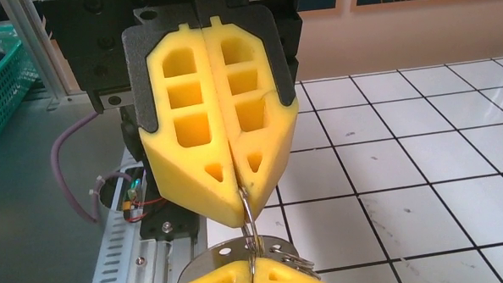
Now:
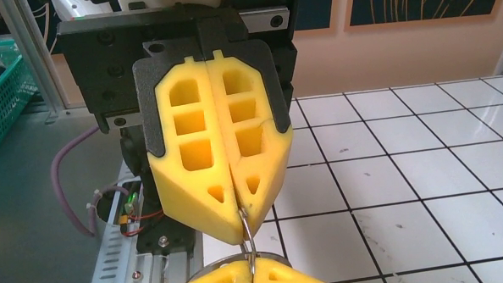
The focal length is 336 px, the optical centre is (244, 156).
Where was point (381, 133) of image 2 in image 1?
[388, 116]
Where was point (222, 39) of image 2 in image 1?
[220, 5]
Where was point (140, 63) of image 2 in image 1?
[130, 30]
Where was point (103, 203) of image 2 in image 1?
[107, 190]
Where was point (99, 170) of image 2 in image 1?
[102, 157]
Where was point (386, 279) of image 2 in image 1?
[394, 264]
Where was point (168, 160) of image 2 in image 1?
[161, 136]
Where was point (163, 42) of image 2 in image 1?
[156, 9]
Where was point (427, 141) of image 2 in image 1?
[436, 123]
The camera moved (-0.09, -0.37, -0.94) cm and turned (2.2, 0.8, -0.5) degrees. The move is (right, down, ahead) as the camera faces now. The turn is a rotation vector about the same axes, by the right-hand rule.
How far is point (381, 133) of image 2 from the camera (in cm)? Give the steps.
In image 1: (388, 116)
Lens distortion: small
With the camera's turn undone = (388, 116) rotated by (-2.2, -0.8, 0.5) degrees = (382, 130)
Shift in y = 130 − 133 = -3 px, too small to triangulate
Depth ≈ 57.6 cm
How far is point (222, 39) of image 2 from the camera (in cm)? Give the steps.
In image 1: (220, 5)
Lens distortion: small
With the camera's turn undone = (220, 5) rotated by (-2.2, -0.8, 0.5) degrees = (217, 20)
Shift in y = 20 − 39 = -19 px
Pixels from centre = 20 − 156 = -136 px
Depth = (focal length × move down − pixels from centre × move ahead) ÷ shift = (336 × (-0.37) − (-136) × (-0.94)) ÷ (-19) = (-124.32 − 127.84) ÷ (-19) = -252.16 ÷ (-19) = 13.3 cm
